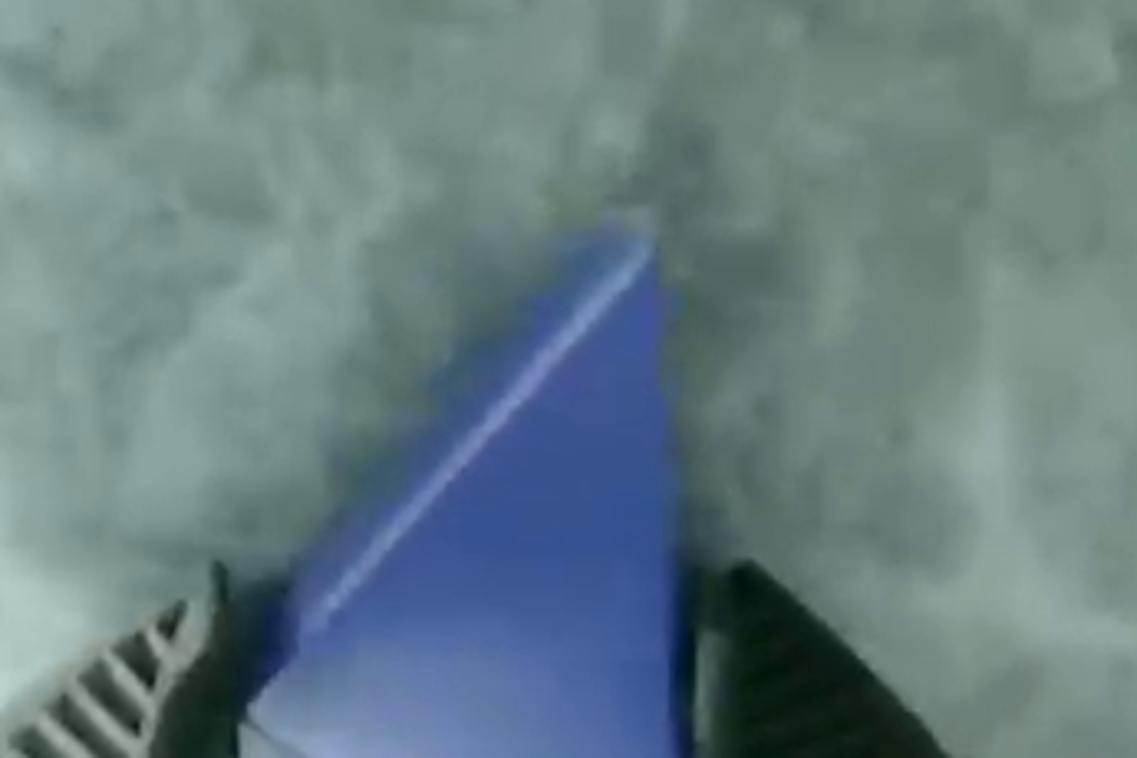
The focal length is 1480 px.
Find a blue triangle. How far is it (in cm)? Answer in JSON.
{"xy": [476, 677], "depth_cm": 11.4}
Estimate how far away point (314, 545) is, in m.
0.114
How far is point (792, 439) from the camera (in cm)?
11.2
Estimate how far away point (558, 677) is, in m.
0.114
